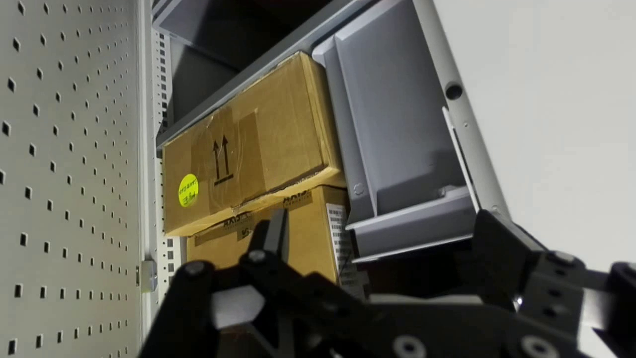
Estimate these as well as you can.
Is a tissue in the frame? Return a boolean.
false
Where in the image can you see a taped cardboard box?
(x=282, y=134)
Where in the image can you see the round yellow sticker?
(x=188, y=189)
